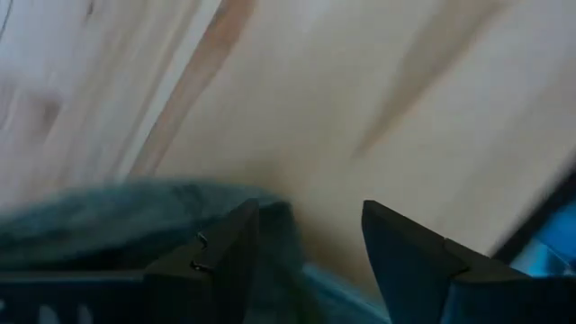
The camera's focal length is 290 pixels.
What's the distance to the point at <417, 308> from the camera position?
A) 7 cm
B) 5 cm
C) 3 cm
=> A
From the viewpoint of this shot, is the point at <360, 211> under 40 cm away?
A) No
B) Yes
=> B
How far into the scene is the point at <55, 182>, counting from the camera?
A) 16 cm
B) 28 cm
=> A
